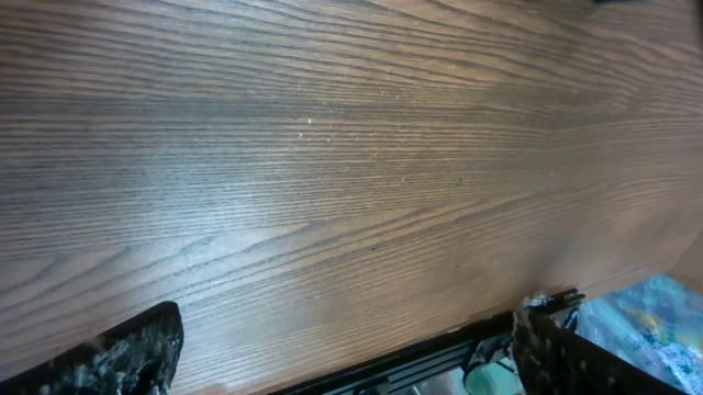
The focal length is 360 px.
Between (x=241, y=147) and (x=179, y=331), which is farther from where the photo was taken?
(x=241, y=147)

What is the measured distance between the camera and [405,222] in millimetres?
315

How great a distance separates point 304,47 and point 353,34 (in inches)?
1.22

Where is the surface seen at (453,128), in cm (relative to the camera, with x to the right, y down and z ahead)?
(8.0, -5.5, 28.4)

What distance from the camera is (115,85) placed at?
0.562 feet

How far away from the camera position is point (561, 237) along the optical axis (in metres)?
0.47

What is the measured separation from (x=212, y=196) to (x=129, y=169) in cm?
4.8

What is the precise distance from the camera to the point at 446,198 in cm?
32.3

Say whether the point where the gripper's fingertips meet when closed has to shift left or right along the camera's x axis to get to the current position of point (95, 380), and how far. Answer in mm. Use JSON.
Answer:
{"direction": "left", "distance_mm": 46}

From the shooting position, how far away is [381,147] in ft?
0.86

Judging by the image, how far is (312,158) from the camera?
0.790 ft

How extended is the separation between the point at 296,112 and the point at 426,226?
0.564ft

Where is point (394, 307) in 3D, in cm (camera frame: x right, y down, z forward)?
(4.5, 11.7, 37.9)

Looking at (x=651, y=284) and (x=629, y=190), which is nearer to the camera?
(x=629, y=190)

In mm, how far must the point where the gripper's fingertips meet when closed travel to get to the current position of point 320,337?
273

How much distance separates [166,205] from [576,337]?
0.21 meters

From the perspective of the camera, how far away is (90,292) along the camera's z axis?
219 millimetres

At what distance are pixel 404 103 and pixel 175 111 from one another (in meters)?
0.15

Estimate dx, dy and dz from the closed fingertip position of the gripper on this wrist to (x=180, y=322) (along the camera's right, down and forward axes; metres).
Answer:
(-0.045, -0.001, -0.001)

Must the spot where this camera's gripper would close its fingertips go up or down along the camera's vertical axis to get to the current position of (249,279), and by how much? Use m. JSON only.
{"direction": "down", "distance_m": 0.028}

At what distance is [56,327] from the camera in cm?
22.1

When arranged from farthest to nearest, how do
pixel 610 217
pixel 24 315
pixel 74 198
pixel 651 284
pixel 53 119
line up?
pixel 651 284
pixel 610 217
pixel 24 315
pixel 74 198
pixel 53 119

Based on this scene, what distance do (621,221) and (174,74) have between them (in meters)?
0.61

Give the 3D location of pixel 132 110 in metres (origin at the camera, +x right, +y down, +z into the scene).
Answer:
(-0.112, -0.045, 0.180)

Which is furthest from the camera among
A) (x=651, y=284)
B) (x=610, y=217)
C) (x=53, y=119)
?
(x=651, y=284)

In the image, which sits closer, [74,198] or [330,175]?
[74,198]

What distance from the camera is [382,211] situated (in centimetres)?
29.6
